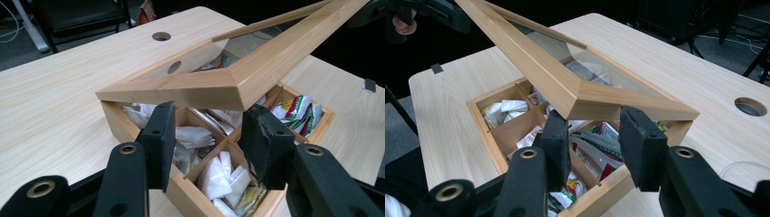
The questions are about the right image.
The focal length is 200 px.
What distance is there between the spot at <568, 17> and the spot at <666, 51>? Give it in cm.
approx. 110.6 centimeters
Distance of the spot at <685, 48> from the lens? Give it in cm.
approx. 167.3 centimeters
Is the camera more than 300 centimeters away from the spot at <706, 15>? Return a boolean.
false
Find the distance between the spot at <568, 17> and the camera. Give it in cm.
approx. 144.0 centimeters
